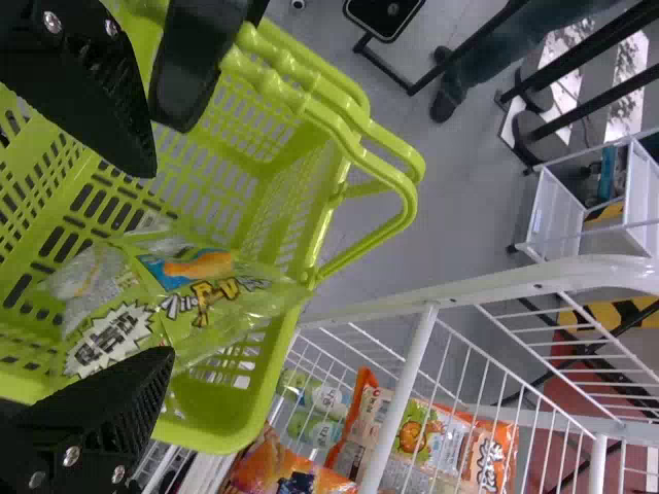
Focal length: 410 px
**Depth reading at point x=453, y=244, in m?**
1.8

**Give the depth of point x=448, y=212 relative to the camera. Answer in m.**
1.8

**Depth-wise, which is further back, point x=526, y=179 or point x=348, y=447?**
point x=526, y=179

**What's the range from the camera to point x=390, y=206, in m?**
1.6

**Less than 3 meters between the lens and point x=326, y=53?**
Yes.

